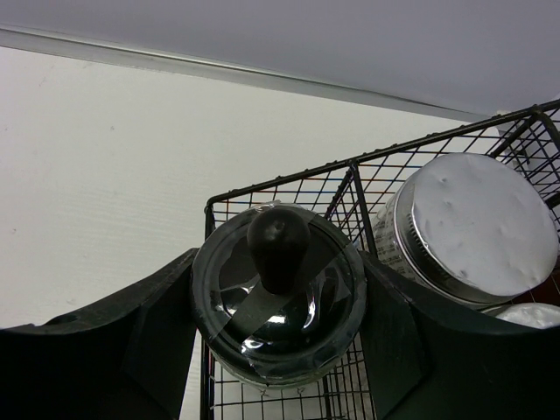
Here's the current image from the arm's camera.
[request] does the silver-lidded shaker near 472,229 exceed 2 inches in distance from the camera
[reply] yes
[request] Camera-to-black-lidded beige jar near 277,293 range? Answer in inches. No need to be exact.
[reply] 4 inches
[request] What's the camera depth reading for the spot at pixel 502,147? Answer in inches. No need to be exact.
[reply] 6 inches
